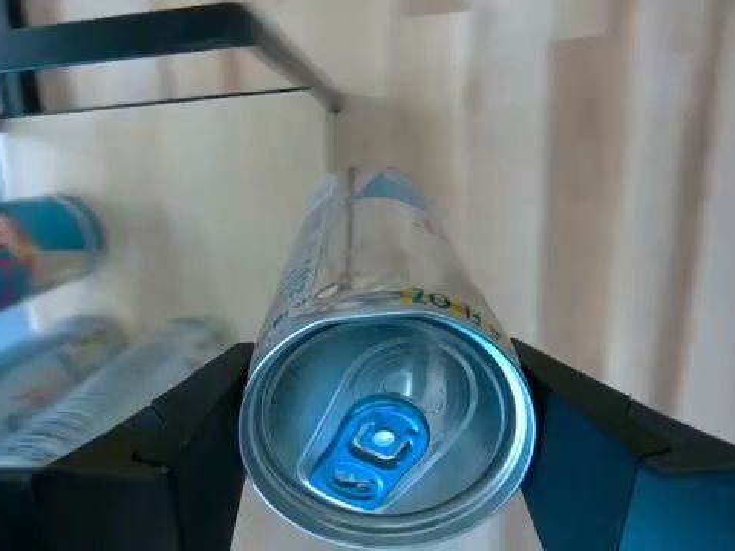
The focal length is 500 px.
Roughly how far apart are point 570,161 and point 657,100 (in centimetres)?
5.3

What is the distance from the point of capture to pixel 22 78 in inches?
11.73

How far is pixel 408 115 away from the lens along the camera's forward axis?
0.296 m

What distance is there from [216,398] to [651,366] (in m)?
0.315

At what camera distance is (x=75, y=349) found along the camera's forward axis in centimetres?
24.9

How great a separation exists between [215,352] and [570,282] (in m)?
0.216

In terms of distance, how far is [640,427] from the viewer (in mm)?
69

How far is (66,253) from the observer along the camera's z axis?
0.823 feet

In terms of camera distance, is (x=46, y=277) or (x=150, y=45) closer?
(x=150, y=45)

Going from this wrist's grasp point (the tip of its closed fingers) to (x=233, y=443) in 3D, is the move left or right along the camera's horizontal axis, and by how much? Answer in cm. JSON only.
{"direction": "left", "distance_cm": 2.4}

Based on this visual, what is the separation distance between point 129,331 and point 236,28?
0.757ft

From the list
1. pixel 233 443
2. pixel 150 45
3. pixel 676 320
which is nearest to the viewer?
pixel 233 443

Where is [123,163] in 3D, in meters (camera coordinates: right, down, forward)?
(-0.140, -0.064, 0.273)

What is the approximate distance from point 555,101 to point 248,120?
0.559ft

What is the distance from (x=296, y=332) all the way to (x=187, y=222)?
22.1 centimetres

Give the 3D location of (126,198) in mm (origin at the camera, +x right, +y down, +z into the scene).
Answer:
(-140, -45, 278)

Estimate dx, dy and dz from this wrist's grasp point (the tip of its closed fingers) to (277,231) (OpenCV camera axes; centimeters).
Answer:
(-5.2, -4.4, 16.4)

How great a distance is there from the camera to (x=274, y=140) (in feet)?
0.860

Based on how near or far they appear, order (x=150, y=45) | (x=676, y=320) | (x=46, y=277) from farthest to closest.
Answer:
(x=676, y=320) → (x=46, y=277) → (x=150, y=45)

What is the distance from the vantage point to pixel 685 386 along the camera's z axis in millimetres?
318

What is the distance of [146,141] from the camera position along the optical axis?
0.881ft

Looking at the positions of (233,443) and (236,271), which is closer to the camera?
(233,443)

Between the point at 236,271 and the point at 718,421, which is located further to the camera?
the point at 718,421

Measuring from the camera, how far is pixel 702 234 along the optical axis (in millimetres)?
296

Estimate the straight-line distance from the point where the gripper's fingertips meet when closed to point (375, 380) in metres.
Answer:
0.022

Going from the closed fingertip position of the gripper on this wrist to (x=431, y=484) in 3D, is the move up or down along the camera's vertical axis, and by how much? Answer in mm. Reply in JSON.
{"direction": "down", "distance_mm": 19}

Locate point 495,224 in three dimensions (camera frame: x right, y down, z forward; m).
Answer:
(0.076, -0.031, 0.306)
